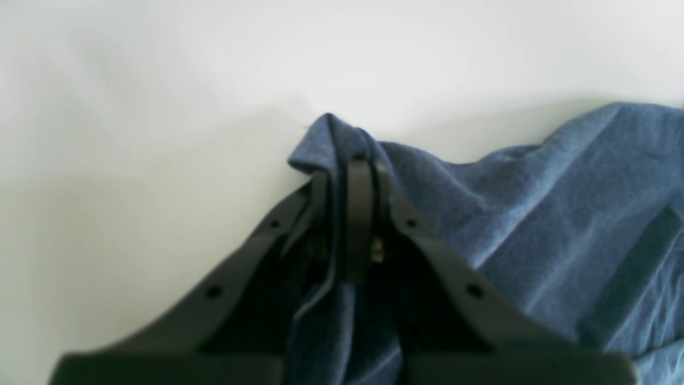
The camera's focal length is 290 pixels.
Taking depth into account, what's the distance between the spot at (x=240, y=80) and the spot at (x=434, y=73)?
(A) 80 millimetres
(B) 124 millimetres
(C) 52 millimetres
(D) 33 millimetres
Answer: A
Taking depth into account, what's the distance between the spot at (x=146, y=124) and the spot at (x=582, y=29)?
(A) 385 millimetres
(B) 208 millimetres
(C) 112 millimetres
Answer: B
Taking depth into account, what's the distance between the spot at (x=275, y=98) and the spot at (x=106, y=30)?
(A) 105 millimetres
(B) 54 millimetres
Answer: B
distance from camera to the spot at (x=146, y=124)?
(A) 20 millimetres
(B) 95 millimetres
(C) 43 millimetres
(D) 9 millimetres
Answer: B
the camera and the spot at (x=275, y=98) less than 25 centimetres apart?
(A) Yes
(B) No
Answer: A
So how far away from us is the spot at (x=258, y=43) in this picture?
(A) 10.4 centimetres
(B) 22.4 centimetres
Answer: A
